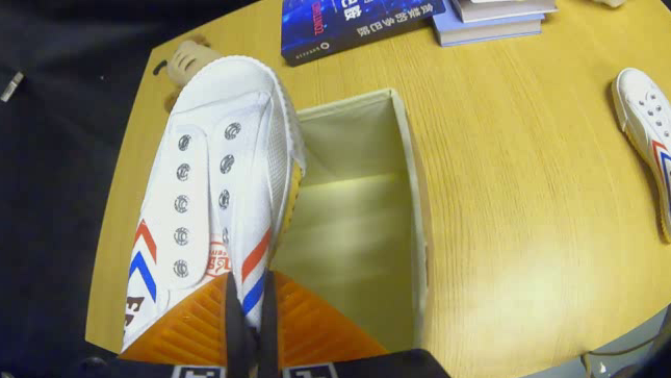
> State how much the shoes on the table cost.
I can't tell the price of the shoes from the photo.
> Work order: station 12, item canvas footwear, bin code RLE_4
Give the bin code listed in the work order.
RLE_4
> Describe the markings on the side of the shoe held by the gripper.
It has slanted red and blue stripes on its white side.
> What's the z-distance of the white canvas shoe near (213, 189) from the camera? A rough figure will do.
In this image, the depth of the white canvas shoe near (213, 189) is roughly 15 cm.
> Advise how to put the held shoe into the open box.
Keep a steady grip on the shoe, move it over the box's opening, and lower it in gently before letting go.
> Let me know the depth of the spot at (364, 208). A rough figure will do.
The distance from the camera to the spot at (364, 208) comes out to 39 cm.
